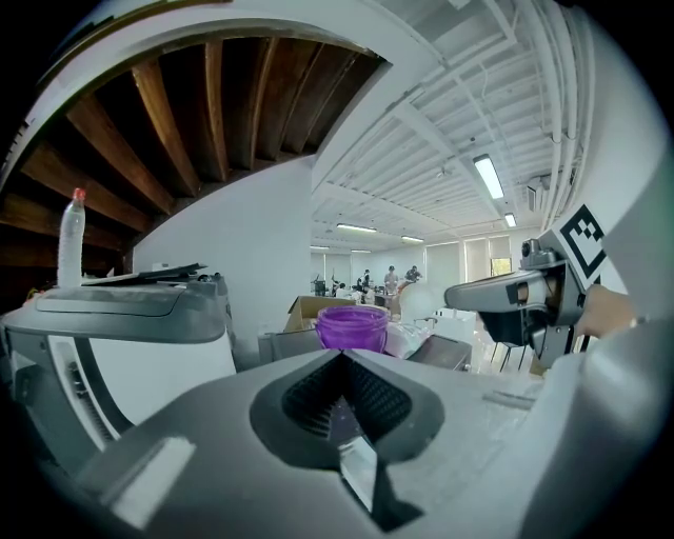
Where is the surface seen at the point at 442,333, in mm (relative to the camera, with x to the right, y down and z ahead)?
(1881, 1116, 2459)

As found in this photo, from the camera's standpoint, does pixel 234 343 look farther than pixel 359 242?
No

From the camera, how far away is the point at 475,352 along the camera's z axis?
80.05 inches

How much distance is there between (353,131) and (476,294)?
160.4 cm

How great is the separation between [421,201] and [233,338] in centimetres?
370.0

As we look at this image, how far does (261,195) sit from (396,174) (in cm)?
191.5

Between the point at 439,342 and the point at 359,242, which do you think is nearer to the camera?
the point at 439,342

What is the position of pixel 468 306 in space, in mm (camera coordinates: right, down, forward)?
(135, 37, 137)

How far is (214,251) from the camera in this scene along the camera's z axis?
1167 millimetres

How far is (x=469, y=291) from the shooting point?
136mm

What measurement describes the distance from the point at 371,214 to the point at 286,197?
262.0 centimetres

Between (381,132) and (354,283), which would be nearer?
(381,132)

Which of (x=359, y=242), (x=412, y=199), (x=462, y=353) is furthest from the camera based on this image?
(x=359, y=242)

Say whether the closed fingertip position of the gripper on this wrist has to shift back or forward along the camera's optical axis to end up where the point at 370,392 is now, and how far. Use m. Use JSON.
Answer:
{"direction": "back", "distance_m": 0.039}

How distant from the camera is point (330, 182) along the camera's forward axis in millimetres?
2387

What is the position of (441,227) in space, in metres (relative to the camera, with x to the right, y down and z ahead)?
(3.119, -1.320, 4.219)

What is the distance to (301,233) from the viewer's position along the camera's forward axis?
1.635 metres

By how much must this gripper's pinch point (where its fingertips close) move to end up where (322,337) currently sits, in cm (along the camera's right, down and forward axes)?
(-4.2, 8.8, 21.5)

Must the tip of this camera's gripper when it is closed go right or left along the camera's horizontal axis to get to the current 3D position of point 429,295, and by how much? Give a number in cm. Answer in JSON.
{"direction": "right", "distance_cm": 10.1}

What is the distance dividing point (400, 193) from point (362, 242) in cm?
241.2

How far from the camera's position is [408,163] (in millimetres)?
1812

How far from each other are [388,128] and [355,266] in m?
4.231

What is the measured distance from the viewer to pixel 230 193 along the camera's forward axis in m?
1.190

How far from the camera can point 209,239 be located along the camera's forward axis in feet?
3.721

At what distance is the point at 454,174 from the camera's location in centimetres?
184.0

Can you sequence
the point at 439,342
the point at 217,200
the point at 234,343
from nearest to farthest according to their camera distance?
the point at 439,342, the point at 234,343, the point at 217,200

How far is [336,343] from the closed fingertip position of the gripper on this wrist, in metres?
0.213
